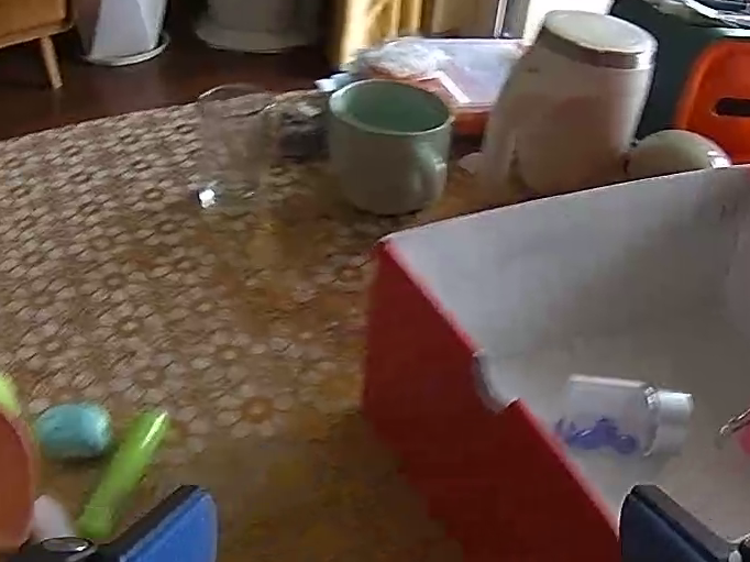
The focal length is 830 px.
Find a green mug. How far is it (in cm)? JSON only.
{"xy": [390, 149], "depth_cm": 54.3}
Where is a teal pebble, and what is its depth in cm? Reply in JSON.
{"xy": [74, 431], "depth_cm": 38.3}
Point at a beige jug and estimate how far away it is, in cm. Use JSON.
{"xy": [572, 105], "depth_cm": 57.5}
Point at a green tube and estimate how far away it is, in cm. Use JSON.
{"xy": [123, 473], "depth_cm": 37.3}
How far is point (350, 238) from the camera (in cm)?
57.2
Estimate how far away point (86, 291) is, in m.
0.49
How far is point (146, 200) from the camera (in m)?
0.58
